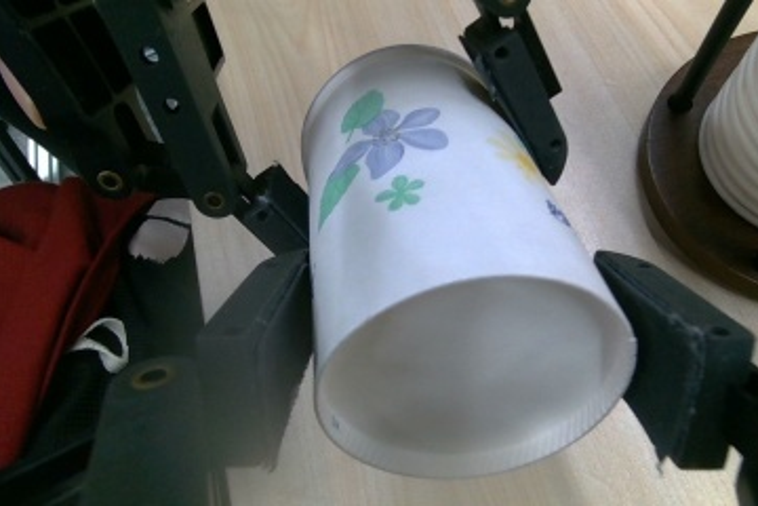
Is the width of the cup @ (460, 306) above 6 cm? No.
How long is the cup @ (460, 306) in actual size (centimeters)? ~9.3 cm.
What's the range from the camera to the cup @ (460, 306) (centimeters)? ~6.6 cm.
